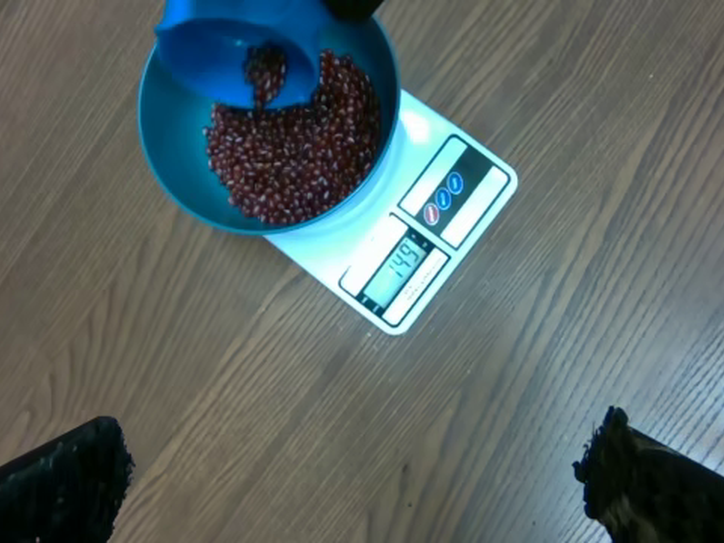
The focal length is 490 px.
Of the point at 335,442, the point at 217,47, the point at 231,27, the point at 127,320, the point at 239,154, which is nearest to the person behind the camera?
the point at 231,27

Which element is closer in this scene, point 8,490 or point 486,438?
point 8,490

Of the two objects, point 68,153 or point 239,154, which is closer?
point 239,154

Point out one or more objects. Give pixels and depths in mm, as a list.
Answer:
- flat white rectangular scale [403, 249]: 363 mm
- wood-grain table [667, 151]: 355 mm

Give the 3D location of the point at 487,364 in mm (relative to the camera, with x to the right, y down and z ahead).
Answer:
(94, 69, 364)

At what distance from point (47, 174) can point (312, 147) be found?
265 millimetres

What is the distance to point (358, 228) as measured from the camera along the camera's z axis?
0.367 meters

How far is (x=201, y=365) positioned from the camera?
1.314ft

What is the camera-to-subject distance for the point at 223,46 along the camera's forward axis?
27.9 centimetres

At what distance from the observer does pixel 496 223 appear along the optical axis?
0.371m

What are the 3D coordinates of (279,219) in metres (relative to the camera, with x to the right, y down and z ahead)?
(-0.056, -0.036, 0.339)

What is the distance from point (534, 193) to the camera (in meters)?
0.368

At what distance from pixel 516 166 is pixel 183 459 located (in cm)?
35.2

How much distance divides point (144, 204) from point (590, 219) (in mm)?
361

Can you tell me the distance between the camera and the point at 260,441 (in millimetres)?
388

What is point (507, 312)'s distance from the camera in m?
0.365

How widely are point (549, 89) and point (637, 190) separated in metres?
0.100

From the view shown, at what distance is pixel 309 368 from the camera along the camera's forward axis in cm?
38.6
